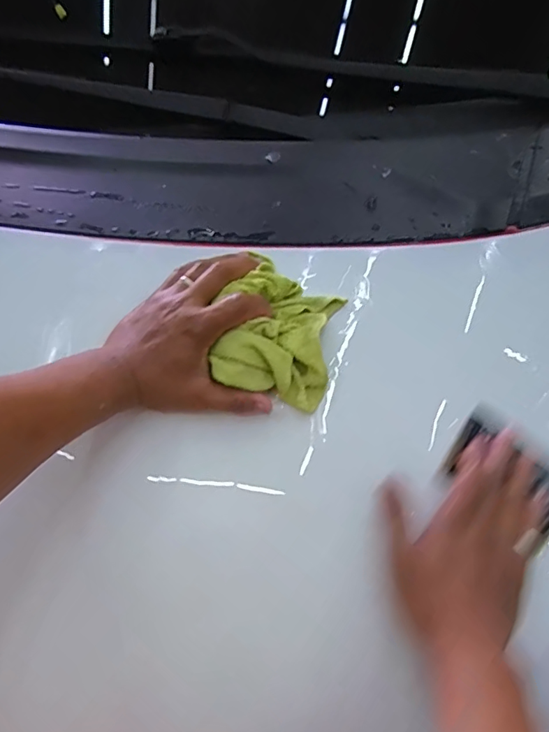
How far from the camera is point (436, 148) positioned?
1.804ft

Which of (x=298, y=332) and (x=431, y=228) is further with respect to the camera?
(x=431, y=228)

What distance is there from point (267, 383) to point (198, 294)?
9.8 cm

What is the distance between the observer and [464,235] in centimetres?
50.9

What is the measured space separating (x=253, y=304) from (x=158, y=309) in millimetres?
84

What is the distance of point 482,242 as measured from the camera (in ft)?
1.660

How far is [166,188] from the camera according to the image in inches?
21.91

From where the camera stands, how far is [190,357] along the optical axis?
42.8 cm

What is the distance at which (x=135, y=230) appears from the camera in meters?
0.538

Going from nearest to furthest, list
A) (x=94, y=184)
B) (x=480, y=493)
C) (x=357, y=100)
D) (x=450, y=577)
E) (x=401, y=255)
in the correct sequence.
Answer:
(x=450, y=577)
(x=480, y=493)
(x=401, y=255)
(x=94, y=184)
(x=357, y=100)

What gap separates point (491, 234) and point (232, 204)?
0.266 meters

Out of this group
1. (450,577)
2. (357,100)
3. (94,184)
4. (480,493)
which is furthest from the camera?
(357,100)

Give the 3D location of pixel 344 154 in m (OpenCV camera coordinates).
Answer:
(0.076, -0.229, 0.554)

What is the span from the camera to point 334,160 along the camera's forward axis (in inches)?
21.77

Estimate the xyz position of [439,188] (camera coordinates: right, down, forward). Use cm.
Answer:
(17.0, -18.2, 52.6)

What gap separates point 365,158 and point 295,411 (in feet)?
0.952

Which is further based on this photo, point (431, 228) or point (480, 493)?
point (431, 228)

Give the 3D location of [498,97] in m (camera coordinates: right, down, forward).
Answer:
(0.269, -0.323, 0.616)

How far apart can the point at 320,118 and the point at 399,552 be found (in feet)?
1.686

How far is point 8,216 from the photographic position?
1.811 feet

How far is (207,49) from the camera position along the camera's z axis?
630 mm

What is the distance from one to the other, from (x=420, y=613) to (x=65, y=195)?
53.3 centimetres

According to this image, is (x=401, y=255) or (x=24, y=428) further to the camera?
(x=401, y=255)
